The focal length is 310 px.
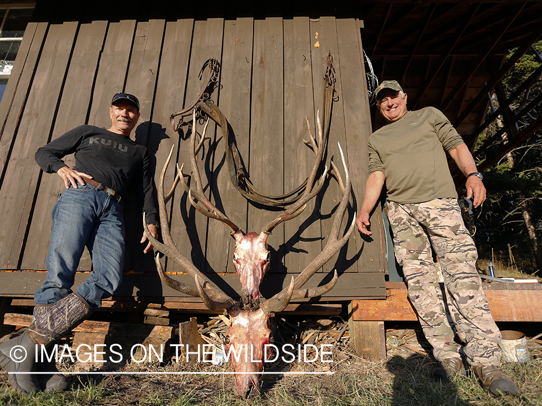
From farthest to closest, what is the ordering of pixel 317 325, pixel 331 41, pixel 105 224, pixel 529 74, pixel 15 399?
pixel 529 74
pixel 331 41
pixel 317 325
pixel 105 224
pixel 15 399

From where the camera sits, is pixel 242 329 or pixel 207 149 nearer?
pixel 242 329

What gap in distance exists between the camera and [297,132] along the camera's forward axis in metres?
3.77

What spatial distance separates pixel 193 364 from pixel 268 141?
8.38 ft

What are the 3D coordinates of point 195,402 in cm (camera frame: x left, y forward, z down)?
(55, 225, 146)

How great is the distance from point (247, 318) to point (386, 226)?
2034 millimetres

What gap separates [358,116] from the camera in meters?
3.79

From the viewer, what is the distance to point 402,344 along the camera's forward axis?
135 inches

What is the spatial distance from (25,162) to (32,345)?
2.51m

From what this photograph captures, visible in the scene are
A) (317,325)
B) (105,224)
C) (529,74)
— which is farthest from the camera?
(529,74)

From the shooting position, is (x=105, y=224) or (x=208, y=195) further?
(x=208, y=195)

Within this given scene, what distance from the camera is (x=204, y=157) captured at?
3723 mm

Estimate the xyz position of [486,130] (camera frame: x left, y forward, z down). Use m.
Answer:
(-13.13, 18.58, -4.43)

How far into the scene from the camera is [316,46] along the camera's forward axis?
411cm

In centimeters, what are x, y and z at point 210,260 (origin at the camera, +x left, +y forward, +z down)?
(66, 336, 62)

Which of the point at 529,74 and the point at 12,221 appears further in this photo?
the point at 529,74

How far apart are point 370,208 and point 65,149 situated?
318 cm

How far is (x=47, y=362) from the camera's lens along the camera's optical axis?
233 centimetres

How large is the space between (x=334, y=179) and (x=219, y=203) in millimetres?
1376

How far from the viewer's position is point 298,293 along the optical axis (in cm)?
248

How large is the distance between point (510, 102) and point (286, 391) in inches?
260

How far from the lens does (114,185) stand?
300 centimetres

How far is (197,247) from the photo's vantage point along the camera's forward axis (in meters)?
3.41
